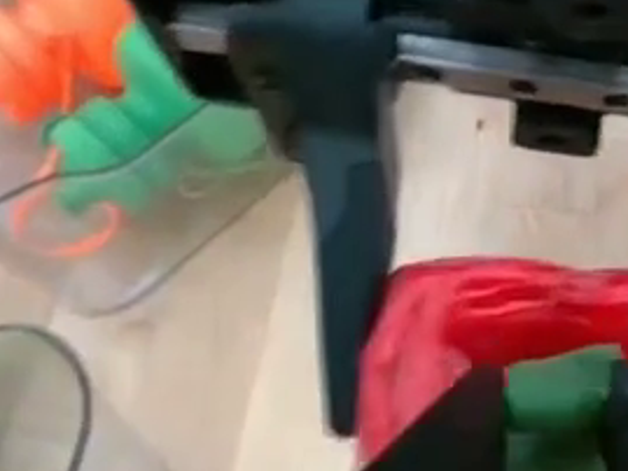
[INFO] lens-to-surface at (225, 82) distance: 7.4 in
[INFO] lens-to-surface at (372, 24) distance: 5.4 in
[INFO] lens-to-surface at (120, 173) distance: 12.7 in
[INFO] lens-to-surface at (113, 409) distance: 12.9 in
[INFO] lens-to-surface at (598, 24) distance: 5.3 in
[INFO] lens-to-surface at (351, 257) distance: 5.3 in
